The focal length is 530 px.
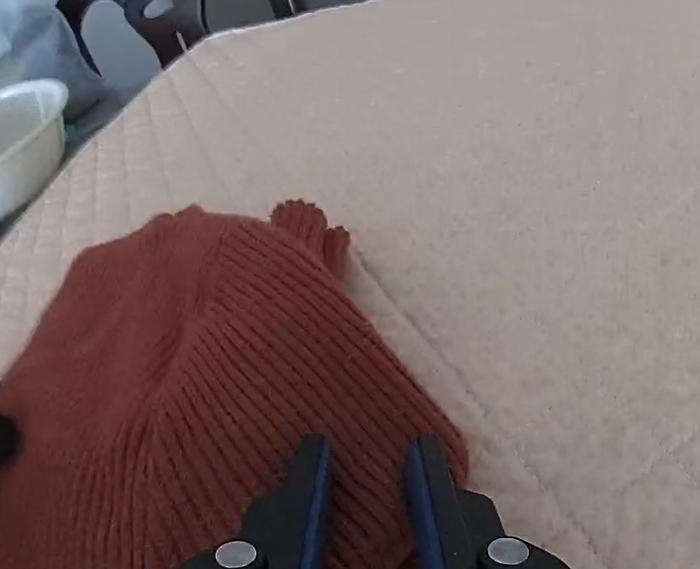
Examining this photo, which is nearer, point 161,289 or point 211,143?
point 161,289

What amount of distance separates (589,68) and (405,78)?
4.47 inches

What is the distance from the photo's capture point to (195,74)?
1.637 ft

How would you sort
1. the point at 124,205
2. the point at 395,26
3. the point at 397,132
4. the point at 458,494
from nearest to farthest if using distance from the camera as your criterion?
1. the point at 458,494
2. the point at 397,132
3. the point at 124,205
4. the point at 395,26

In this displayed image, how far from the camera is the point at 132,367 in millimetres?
166

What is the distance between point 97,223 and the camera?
337 millimetres

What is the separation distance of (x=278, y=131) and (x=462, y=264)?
181 millimetres

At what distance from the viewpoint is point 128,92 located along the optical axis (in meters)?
0.587

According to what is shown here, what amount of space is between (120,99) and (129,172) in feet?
0.895

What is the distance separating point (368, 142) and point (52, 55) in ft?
1.956

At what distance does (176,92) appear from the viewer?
0.483 m

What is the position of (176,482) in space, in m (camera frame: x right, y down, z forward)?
(-0.046, 0.051, 0.126)

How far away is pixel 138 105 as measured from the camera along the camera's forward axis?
0.502m

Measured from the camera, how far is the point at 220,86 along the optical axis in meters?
0.436

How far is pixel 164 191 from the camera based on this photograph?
32.3cm

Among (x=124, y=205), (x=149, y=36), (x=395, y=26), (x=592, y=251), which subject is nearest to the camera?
(x=592, y=251)

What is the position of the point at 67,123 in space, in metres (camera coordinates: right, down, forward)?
(-0.374, -0.218, 0.608)

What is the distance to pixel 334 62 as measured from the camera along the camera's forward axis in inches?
14.78

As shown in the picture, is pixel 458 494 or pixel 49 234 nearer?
pixel 458 494

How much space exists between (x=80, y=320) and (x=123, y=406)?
6.5 cm

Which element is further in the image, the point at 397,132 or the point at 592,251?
the point at 397,132

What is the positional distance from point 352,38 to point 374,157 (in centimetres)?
20.3

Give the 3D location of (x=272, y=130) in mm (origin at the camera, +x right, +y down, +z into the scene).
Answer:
(-50, -98, 325)
